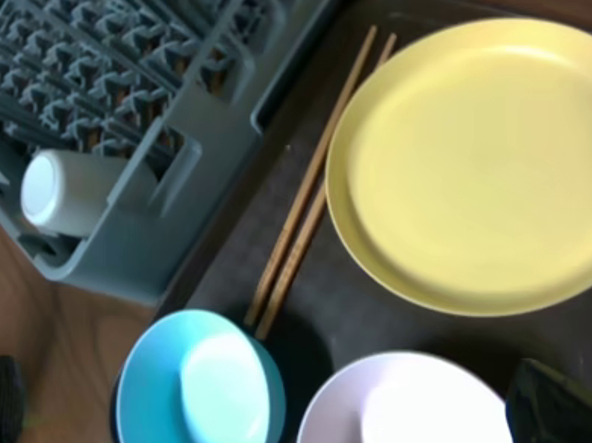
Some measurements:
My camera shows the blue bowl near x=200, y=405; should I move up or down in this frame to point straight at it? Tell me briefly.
The gripper should go down.

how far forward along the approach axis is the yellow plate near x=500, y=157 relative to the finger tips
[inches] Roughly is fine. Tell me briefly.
Roughly 9 inches ahead of the tips.

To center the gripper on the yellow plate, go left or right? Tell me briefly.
Right!

